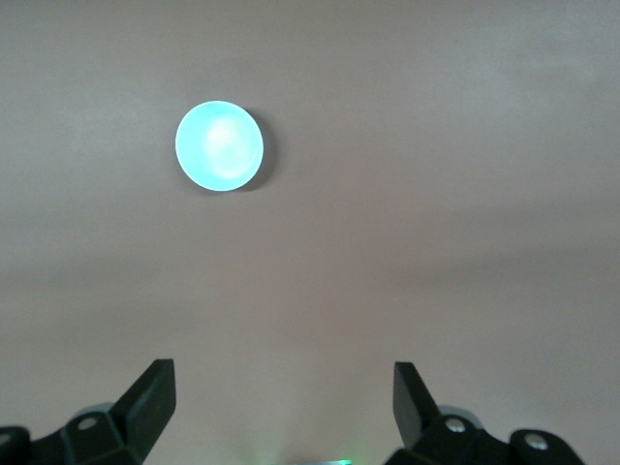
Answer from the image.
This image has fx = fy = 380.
Input: What would you say the width of the blue bowl is?
Output: 12.1 cm
Input: Along the viewing direction, how far away is the blue bowl?
Output: 54.4 cm
